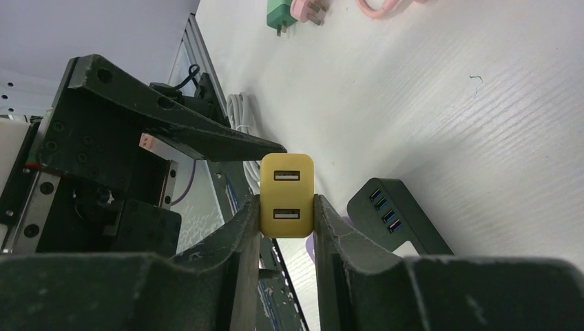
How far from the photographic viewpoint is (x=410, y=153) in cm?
26.3

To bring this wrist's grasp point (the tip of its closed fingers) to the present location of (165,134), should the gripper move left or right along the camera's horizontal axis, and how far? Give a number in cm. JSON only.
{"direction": "left", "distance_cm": 7.5}

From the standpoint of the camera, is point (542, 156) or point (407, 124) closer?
point (542, 156)

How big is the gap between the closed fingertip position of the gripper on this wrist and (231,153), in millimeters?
68

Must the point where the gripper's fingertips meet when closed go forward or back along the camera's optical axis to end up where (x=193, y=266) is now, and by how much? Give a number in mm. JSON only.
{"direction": "back", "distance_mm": 85}

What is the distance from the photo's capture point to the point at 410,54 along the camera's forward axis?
264 millimetres

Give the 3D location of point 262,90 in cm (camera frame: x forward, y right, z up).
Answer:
(45.8, -4.4, 11.6)

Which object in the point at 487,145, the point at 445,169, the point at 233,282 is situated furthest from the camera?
the point at 445,169

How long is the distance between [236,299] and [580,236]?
8.40 inches

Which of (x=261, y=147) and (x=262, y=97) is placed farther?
(x=262, y=97)

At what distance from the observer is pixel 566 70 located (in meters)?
0.18

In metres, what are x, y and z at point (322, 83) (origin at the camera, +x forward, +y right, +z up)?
(0.353, 0.038, 0.099)

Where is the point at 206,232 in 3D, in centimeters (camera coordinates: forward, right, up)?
(60.8, -17.1, -13.5)

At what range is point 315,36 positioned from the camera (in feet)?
1.19

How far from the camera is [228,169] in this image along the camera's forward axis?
1.757 ft

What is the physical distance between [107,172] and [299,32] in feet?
1.02

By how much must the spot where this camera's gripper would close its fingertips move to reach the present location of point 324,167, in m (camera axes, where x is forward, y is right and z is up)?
(0.197, 0.041, 0.016)

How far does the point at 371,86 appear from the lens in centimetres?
29.7

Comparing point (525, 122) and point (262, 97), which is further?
point (262, 97)

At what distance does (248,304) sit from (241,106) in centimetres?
40.3

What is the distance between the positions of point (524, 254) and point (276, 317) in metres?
0.32

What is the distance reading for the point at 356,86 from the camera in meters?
0.31

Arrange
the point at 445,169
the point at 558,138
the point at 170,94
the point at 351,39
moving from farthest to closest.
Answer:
the point at 170,94
the point at 351,39
the point at 445,169
the point at 558,138

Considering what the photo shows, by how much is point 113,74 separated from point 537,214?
0.877ft

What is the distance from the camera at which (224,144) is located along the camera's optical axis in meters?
0.19

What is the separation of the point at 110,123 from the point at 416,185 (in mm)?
233

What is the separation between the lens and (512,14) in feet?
0.67
